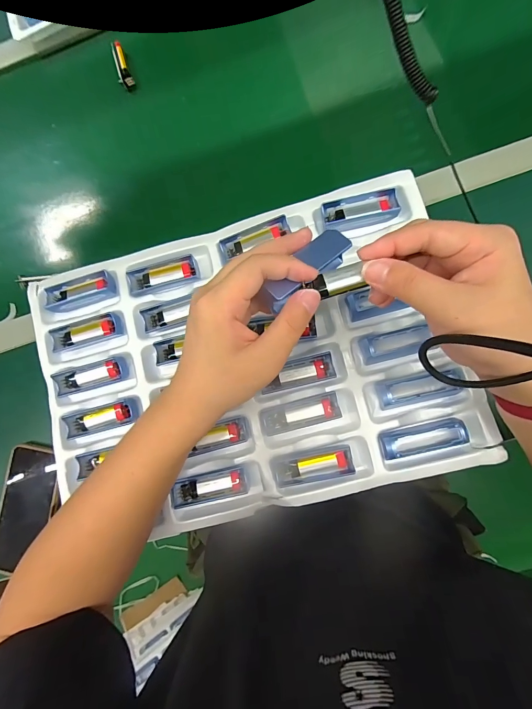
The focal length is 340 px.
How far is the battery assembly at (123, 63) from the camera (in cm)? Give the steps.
Opposite edges: (113, 41), (131, 91)
True size: about 7.9 cm
Size in the image = sqrt((131 - 113)^2 + (91 - 41)^2) = 53 px
Depth = focal length * true size / size in the image = 340 * 7.9 / 53 = 50.7 cm
